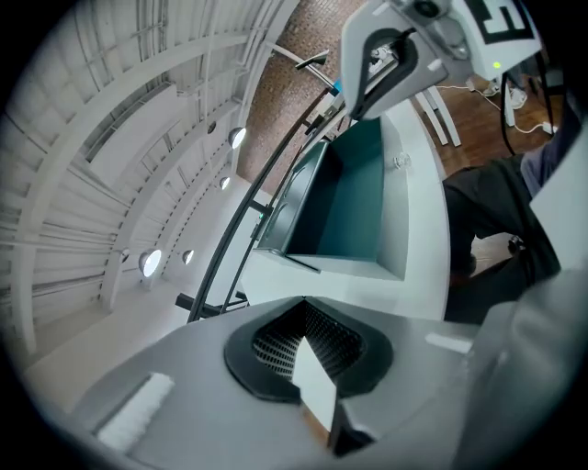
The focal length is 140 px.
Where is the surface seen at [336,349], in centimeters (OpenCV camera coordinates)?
(2.3, 6.5, 6.3)

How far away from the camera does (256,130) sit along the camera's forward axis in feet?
8.625

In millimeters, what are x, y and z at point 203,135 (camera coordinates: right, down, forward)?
(-1562, -1685, 1795)

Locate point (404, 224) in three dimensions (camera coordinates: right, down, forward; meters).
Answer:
(0.106, -0.010, 0.115)

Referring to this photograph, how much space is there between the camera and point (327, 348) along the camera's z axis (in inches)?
2.80

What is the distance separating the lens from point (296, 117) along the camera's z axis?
221.4cm

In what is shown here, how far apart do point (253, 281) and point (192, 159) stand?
305.4 centimetres

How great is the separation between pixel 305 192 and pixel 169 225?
11.850ft

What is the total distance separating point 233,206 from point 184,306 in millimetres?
2921

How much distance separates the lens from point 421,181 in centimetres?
12.1

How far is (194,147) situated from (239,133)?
3.267ft

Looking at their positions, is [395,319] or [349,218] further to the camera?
[349,218]

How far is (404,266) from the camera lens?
106 mm

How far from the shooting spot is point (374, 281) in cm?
12.9

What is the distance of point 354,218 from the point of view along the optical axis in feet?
0.643

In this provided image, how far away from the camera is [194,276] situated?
3045 millimetres

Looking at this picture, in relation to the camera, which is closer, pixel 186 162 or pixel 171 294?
pixel 186 162

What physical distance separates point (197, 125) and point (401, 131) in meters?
2.957

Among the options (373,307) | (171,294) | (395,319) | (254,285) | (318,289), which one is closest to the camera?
(395,319)

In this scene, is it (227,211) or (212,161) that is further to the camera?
(227,211)

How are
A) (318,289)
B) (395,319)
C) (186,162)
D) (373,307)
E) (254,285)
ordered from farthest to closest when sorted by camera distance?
(186,162) > (254,285) > (318,289) > (373,307) > (395,319)

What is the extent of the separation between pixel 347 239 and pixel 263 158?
369.7 centimetres

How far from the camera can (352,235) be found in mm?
186
